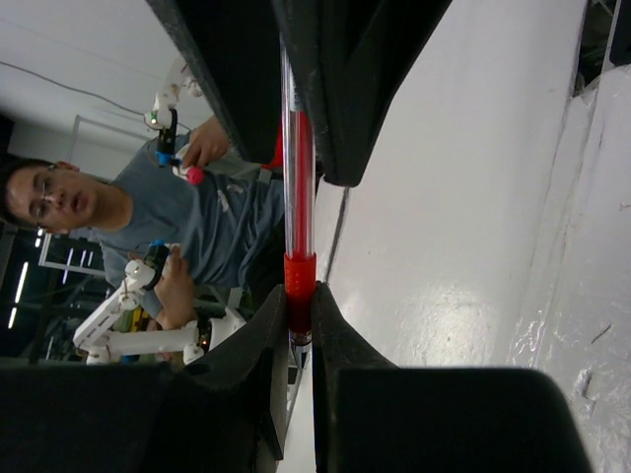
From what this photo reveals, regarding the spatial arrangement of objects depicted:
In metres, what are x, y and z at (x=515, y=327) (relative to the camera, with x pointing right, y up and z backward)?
(0.165, -0.073, -0.322)

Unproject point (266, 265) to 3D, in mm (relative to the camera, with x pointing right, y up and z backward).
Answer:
(-151, -78, -1169)

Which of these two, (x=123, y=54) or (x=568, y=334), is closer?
(x=568, y=334)

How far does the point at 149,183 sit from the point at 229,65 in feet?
3.984

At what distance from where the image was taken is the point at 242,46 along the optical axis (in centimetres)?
11.4

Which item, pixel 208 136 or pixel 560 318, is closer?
pixel 560 318

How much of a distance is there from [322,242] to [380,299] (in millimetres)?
223

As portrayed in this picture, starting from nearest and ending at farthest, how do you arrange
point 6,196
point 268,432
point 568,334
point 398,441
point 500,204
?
point 398,441, point 268,432, point 568,334, point 500,204, point 6,196

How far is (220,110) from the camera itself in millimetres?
116

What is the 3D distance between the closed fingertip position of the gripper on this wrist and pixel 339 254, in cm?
48.3

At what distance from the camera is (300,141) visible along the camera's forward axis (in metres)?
0.110

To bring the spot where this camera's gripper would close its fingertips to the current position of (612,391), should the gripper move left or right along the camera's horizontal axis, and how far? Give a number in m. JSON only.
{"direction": "right", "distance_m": 0.195}

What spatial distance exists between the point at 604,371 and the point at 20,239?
5.013 meters

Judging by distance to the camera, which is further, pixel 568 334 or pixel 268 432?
pixel 568 334

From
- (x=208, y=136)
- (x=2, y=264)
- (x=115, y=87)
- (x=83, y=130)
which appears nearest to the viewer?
(x=208, y=136)

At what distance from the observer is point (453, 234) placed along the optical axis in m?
0.412

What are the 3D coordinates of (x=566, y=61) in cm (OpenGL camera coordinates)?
(21.7, 15.5, -33.6)

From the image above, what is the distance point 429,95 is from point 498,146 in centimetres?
15.7

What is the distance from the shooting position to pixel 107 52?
217.1 centimetres

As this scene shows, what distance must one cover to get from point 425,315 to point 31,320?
190.19 inches

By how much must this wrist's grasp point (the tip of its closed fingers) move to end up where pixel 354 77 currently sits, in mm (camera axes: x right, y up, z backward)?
(15, 60, 50)

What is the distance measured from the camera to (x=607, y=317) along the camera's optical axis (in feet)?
0.853

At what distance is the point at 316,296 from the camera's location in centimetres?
12.6

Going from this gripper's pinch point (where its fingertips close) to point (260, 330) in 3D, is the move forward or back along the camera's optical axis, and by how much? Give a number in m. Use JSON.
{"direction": "back", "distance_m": 0.054}

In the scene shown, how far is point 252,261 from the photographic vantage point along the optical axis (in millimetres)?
1230

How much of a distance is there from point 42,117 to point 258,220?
3.295 m

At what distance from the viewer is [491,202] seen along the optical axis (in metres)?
0.376
